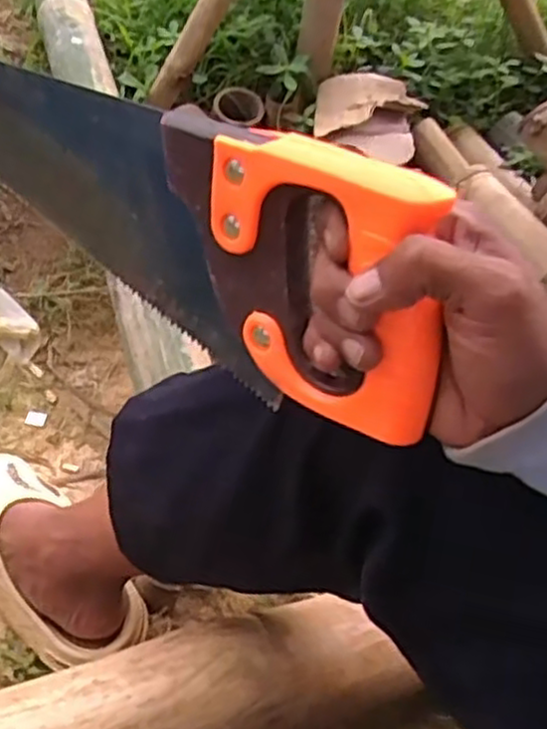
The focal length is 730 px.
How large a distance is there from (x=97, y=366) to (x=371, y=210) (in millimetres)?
614

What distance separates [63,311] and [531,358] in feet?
2.277

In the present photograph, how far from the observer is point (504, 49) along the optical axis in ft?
3.929

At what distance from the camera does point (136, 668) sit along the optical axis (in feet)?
1.716

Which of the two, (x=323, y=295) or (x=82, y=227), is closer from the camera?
(x=323, y=295)

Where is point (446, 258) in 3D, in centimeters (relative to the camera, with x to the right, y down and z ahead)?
(5.9, -3.8, 25.9)

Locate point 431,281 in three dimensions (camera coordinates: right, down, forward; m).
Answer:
(0.054, -0.030, 0.260)

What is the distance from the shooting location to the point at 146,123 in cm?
34.8

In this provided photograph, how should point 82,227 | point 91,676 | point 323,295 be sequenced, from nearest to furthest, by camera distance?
1. point 323,295
2. point 82,227
3. point 91,676

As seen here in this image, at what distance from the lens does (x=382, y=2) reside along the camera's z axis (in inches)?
46.38

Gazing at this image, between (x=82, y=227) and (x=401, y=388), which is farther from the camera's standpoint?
(x=82, y=227)

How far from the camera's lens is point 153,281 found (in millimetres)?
387

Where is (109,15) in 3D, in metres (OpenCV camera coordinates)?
(-0.250, -0.531, 1.052)

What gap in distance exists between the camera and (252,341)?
34.2 cm

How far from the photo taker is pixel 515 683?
0.381 m

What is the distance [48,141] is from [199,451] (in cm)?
20.6

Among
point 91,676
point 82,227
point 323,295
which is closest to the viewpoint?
point 323,295

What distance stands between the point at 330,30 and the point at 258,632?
0.843 m

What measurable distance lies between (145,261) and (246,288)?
7.6 centimetres

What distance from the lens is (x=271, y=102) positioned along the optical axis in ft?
3.333

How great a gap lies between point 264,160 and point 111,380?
572mm

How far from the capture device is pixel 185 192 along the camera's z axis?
1.116 ft
